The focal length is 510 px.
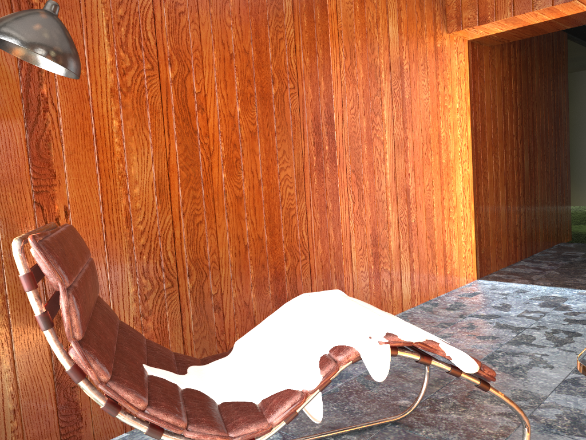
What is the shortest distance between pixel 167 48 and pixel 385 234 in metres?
1.80

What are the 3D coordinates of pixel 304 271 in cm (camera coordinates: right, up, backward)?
(6, -28, -274)

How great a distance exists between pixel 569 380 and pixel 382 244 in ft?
4.39

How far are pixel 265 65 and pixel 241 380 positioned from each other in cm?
163

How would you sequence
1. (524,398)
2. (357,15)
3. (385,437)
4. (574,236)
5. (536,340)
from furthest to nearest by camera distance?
1. (574,236)
2. (357,15)
3. (536,340)
4. (524,398)
5. (385,437)

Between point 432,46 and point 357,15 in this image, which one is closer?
point 357,15

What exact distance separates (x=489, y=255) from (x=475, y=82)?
1469 millimetres

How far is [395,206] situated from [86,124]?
2084 mm

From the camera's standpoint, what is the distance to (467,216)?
13.5ft

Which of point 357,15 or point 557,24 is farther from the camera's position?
point 557,24

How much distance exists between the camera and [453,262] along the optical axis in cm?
395

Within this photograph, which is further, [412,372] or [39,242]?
[412,372]

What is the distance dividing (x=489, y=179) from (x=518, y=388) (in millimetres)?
2566

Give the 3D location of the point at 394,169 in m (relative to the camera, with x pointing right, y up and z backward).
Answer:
(0.67, 0.33, -3.35)

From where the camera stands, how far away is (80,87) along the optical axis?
187cm

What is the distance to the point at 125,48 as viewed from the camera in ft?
6.55

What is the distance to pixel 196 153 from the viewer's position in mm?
2240

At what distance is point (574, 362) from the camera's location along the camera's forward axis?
2403 millimetres

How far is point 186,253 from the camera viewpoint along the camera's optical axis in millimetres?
2209

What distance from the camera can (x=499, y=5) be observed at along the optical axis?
354 centimetres

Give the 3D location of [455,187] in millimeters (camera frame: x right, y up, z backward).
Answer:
(1271, 257, -3961)

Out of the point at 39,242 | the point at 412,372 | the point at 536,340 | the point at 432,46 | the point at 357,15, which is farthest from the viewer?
the point at 432,46

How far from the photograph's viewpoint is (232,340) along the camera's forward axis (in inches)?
94.4
